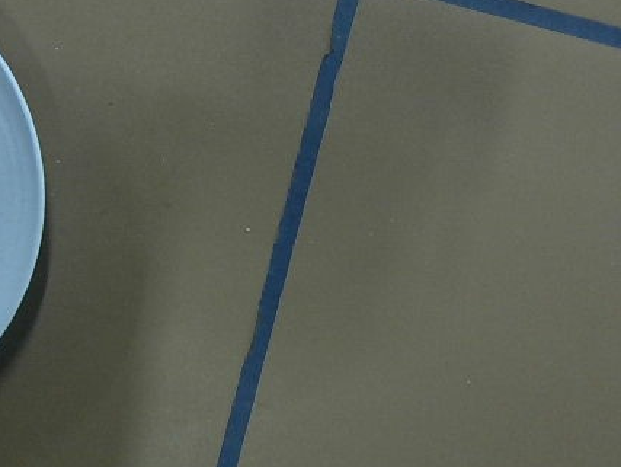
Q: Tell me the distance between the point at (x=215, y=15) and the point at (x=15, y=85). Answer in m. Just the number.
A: 0.102
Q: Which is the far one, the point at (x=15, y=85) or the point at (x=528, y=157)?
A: point at (x=528, y=157)
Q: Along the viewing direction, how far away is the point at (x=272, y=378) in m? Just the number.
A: 0.345
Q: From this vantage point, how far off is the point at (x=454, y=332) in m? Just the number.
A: 0.352
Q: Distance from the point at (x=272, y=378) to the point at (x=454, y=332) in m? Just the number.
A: 0.095
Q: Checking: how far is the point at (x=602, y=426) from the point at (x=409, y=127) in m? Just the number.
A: 0.184
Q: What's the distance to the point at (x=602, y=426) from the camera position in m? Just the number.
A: 0.365
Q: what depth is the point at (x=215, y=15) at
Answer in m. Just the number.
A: 0.326
